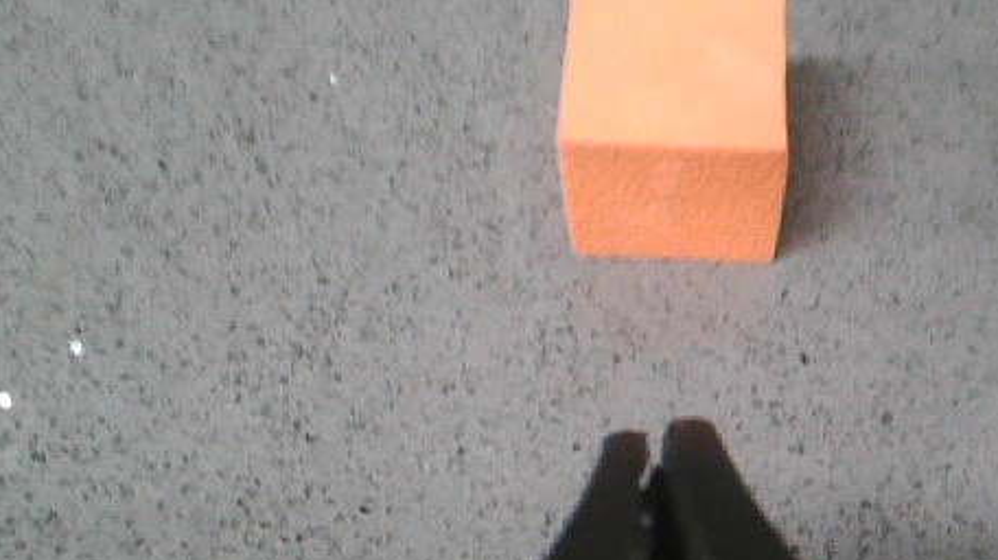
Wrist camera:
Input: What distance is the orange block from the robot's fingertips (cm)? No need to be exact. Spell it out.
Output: sixteen centimetres
